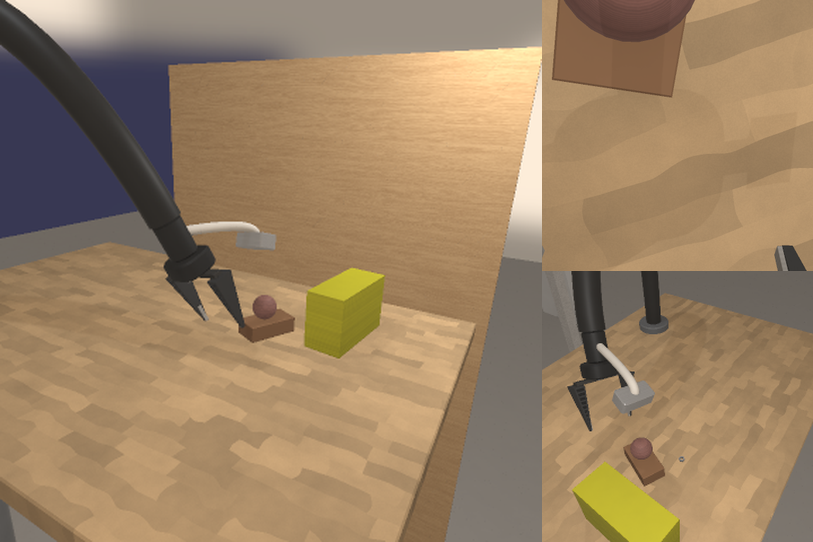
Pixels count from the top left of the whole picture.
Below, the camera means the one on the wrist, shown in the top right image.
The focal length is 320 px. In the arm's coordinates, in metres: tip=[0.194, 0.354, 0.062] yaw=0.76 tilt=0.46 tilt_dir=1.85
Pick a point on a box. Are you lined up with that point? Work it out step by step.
Box: pixel (614, 57)
Spot straight below the gripper: (645, 189)
Gap right in the picture ≈ -0.011 m
Gap up in the picture ≈ 0.063 m
Picture right, in the arm's axes = (cos(yaw), sin(yaw)) = (cos(0.76), sin(0.76)) = (0.725, 0.689)
Picture up, in the arm's axes = (-sin(yaw), cos(yaw)) = (-0.689, 0.725)
Move = gap right × picture right + gap up × picture up = -0.011 × (0.725, 0.689) + 0.063 × (-0.689, 0.725) = (-0.051, 0.038) m
Target = tip + move = (0.194, 0.354) + (-0.051, 0.038) = (0.143, 0.392) m
Distance to move = √((-0.051)² + 0.038²) = 0.064 m
Lined up (within 0.02 m)? 0.064 ≥ 0.02, so no
